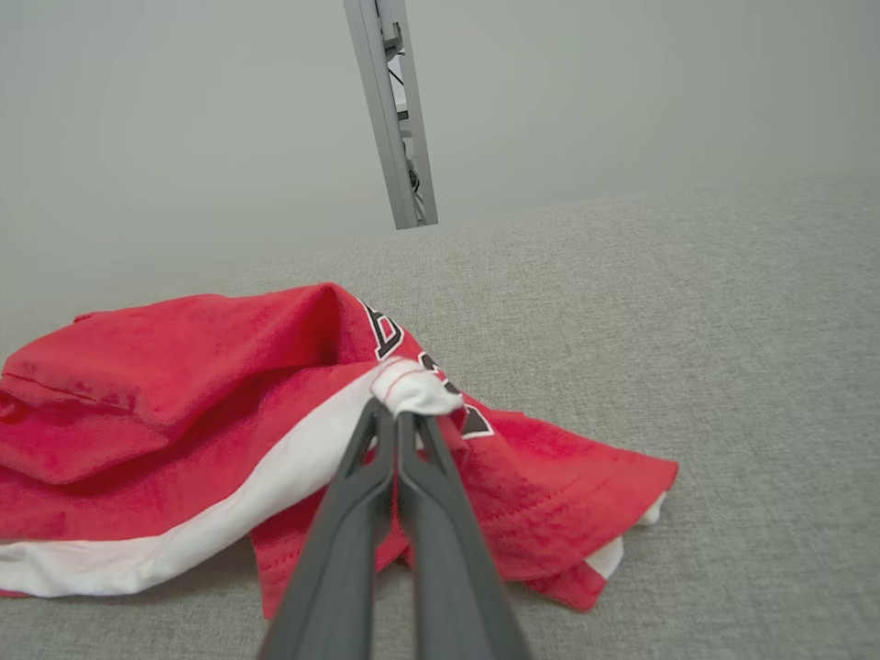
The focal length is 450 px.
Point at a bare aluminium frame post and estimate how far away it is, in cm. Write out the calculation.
Location: (390, 110)
Edge pixels: (370, 115), (420, 107)
Apparent span = √((420 − 370)² + (115 − 107)²) = 51 px
True span ≈ 6.7 cm
Distance from the camera = focal length × true span / apparent span = 450 × 6.7 / 51 = 59.1 cm
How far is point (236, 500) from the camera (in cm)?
13.4
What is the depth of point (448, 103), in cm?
59.0
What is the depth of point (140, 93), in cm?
60.7
